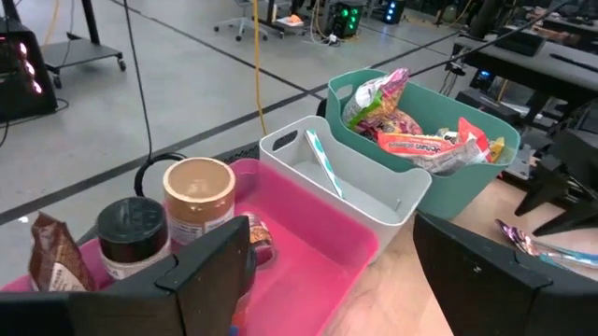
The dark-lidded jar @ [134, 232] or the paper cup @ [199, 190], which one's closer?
dark-lidded jar

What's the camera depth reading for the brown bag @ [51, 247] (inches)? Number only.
7

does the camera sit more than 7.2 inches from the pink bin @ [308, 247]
yes

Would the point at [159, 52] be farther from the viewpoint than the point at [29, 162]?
yes

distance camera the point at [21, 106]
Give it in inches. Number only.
70

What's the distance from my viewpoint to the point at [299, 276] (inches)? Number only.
13

